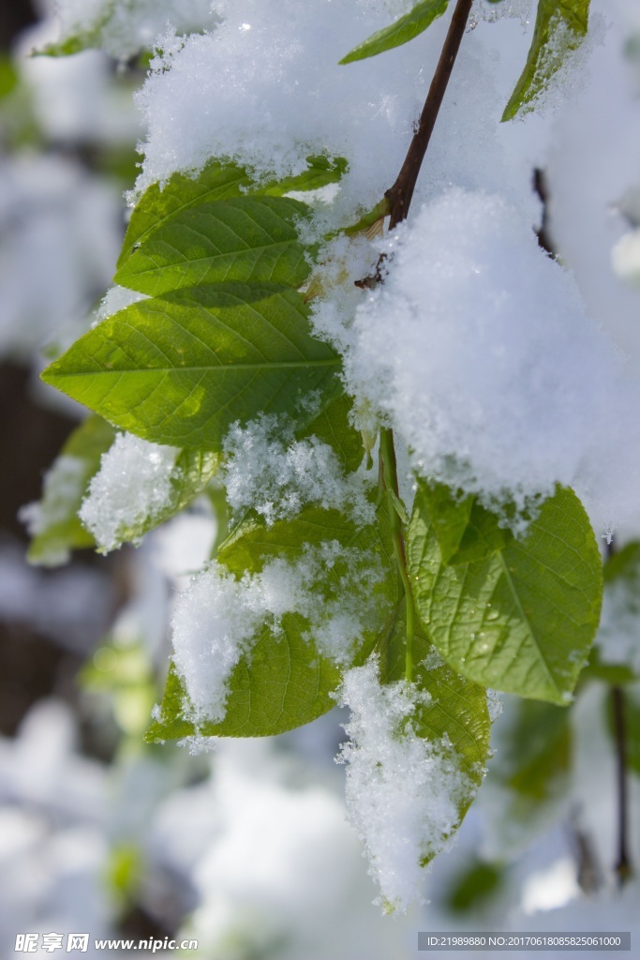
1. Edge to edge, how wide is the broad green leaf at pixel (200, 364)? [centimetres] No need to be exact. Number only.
3
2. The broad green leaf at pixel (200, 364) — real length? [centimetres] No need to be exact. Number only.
6
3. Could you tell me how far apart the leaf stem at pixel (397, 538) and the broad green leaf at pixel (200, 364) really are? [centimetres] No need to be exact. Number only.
5
